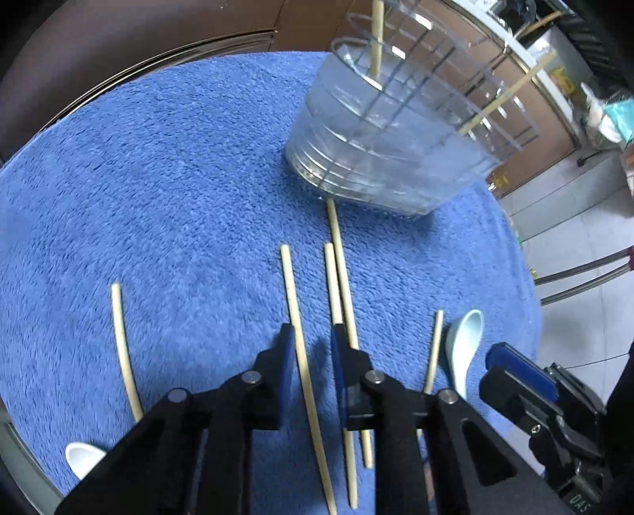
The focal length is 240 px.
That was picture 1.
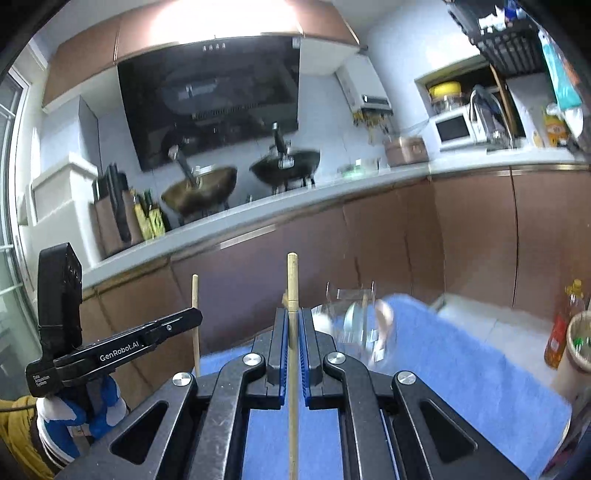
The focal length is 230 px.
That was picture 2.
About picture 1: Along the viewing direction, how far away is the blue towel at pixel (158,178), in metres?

It's roughly 0.126 metres from the lens.

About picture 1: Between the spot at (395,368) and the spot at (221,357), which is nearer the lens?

The spot at (221,357) is nearer the lens.

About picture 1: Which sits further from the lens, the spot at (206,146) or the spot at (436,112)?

The spot at (206,146) is the more distant one.

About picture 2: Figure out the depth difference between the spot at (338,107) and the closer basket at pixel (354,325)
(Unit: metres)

About 1.037 metres.

